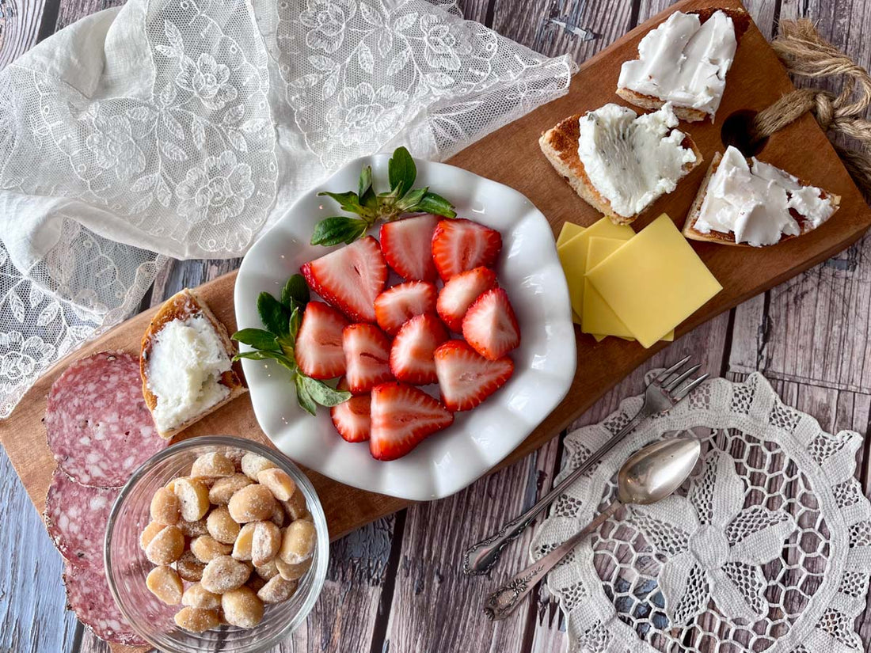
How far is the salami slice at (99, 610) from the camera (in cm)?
45.0
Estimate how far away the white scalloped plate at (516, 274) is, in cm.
39.8
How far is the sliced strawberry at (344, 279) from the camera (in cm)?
40.4
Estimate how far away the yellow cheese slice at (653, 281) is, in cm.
42.8
